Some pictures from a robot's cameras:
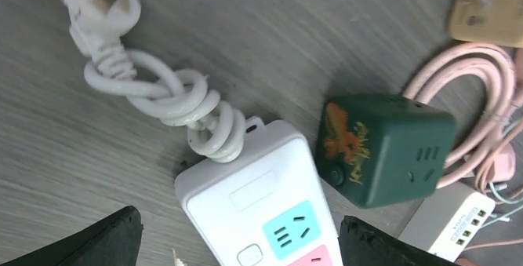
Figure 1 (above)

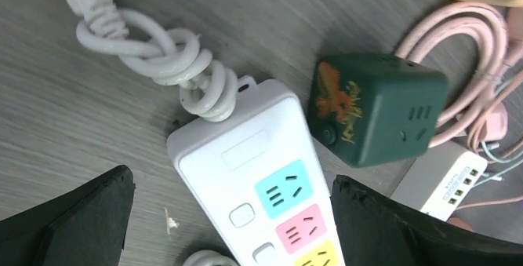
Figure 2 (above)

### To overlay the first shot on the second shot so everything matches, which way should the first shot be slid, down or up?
up

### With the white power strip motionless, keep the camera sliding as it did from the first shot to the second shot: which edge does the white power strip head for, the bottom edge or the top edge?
the top edge

